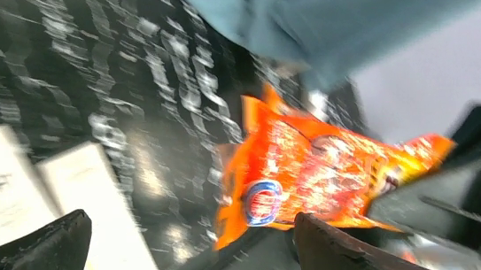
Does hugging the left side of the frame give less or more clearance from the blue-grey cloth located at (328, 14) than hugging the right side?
more
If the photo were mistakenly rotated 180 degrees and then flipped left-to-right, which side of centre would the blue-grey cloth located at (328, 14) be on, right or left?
right
